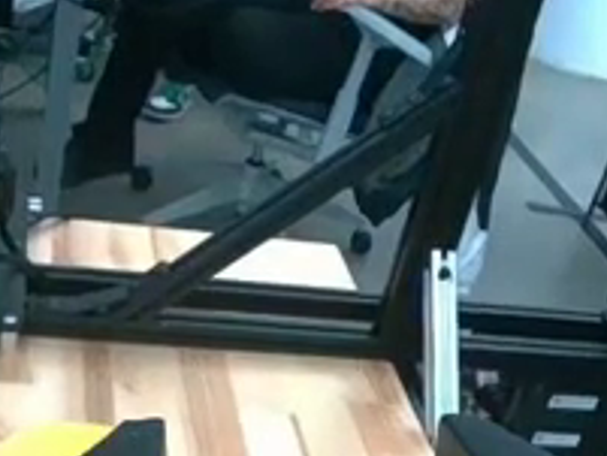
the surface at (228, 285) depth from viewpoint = 82.2 centimetres
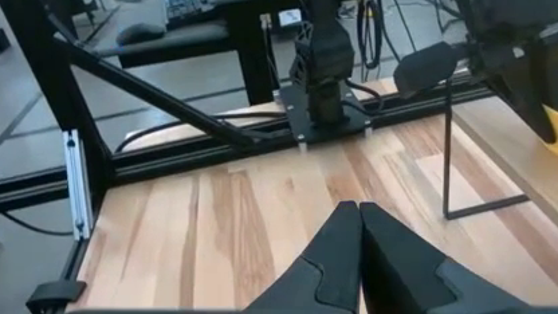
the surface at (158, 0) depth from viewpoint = 141.0 centimetres
